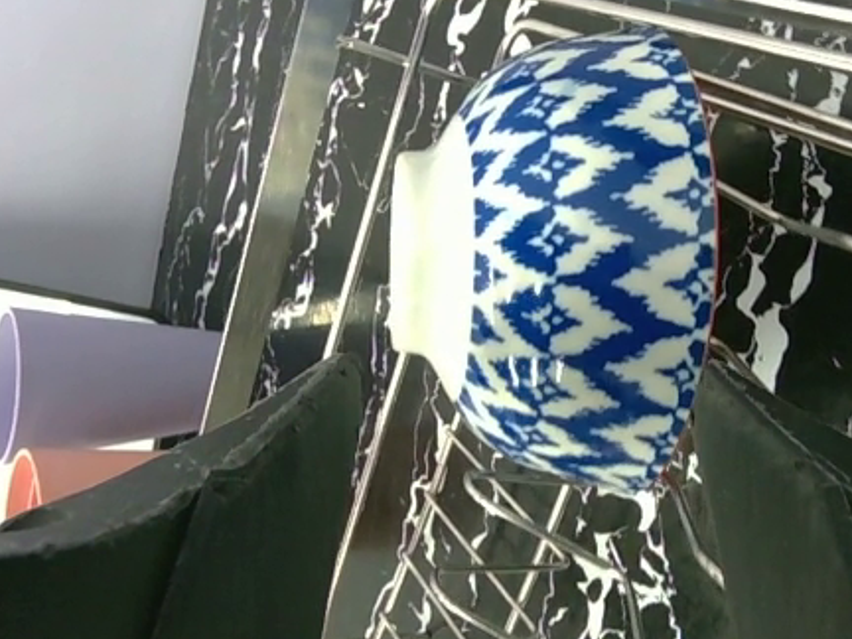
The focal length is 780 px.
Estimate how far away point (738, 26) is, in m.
0.24
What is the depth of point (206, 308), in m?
0.55
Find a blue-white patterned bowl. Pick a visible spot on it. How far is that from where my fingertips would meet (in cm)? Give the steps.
Where the fingertips would meet: pixel (519, 375), depth ~ 14.9 cm
Blue-white patterned bowl: pixel (553, 227), depth ~ 13.8 cm
Ahead = object depth - fingertip depth = 13.8 - 14.9 = -1.1 cm
Right of the fingertips ~ 0.6 cm
Down from the fingertips ~ -2.8 cm
Total distance = sqrt(ahead**2 + right**2 + down**2) = sqrt((-1.1)**2 + 0.6**2 + (-2.8)**2) = 3.1 cm
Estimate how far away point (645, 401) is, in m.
0.14
